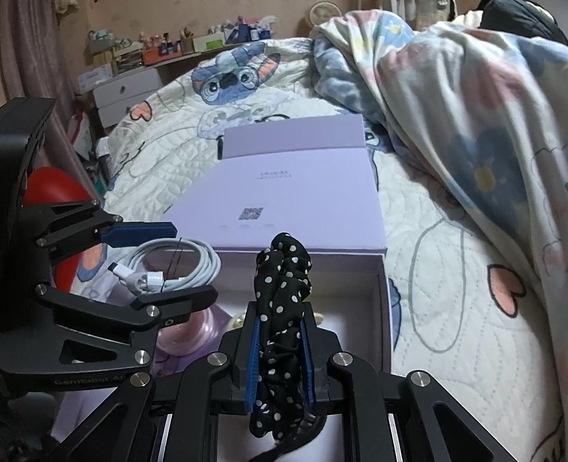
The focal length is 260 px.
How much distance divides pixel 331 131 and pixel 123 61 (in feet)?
5.450

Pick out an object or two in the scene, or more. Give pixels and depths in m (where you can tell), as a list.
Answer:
- cable (173, 265)
- scrunchie (283, 286): 0.110 m
- rumpled floral duvet (493, 124)

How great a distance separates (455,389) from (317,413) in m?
0.144

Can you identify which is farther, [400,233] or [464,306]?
[400,233]

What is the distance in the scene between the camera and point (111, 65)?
42.01 inches

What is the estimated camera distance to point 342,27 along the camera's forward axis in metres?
0.505

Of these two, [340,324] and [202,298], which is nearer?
[202,298]

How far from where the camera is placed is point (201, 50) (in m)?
1.190

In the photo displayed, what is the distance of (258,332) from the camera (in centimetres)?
9.7

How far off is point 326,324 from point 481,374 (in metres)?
0.138

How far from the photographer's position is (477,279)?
18.7cm

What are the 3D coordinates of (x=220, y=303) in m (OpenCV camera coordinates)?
(-0.057, 0.065, 0.218)

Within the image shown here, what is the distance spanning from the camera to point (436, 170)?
0.920 feet

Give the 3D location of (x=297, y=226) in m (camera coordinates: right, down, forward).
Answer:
(0.010, -0.003, 0.199)

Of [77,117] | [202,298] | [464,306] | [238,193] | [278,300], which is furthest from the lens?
[77,117]

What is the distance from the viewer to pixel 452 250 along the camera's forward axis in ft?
0.702

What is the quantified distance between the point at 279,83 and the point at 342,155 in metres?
0.427

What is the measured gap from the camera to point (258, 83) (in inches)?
23.66
